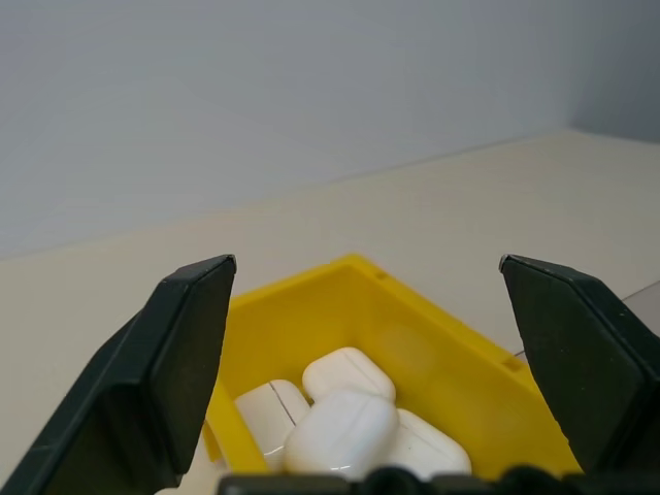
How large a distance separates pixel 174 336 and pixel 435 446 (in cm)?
17.2

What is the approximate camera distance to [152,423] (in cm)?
6.1

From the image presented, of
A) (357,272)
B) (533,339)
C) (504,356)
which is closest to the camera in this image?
(533,339)

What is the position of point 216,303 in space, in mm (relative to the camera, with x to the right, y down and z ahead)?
(-24, 12, 85)

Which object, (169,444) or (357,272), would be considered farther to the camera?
(357,272)

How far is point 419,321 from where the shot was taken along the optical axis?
0.215 meters

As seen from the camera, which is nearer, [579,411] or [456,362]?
[579,411]

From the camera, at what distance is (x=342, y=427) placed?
0.197m

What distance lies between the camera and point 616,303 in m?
0.072

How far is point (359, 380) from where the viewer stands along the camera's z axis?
0.771 ft

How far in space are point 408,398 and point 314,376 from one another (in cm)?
5.7

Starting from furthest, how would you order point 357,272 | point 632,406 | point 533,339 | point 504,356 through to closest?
1. point 357,272
2. point 504,356
3. point 533,339
4. point 632,406

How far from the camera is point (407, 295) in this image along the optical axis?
226 mm

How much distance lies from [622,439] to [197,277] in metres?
0.077

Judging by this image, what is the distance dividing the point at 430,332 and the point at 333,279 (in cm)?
6.9

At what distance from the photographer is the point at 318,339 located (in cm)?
25.8

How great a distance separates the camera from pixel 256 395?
231mm

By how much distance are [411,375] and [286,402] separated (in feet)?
0.237

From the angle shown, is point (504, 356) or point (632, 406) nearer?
point (632, 406)

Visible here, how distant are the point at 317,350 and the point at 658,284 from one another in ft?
1.071

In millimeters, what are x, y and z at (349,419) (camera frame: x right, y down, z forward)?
(9, 84, 200)

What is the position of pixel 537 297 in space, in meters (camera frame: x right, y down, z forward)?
(0.044, 0.010, 0.086)

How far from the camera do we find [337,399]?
0.208 meters
